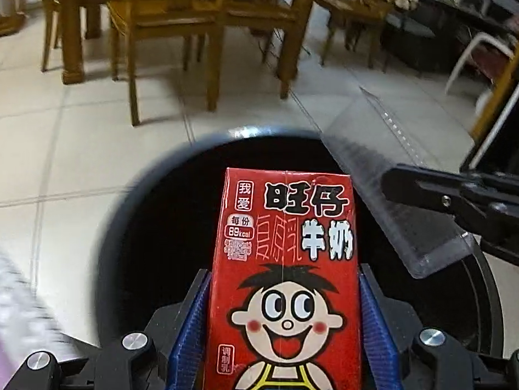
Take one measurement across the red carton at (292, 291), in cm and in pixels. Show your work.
Real size: about 4.7 cm
Opposite edges: (210, 287), (358, 295)
Apparent size = sqrt((358 - 210)^2 + (295 - 287)^2) = 148 px
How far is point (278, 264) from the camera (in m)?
0.106
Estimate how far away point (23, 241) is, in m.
0.856
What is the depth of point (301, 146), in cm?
27.9
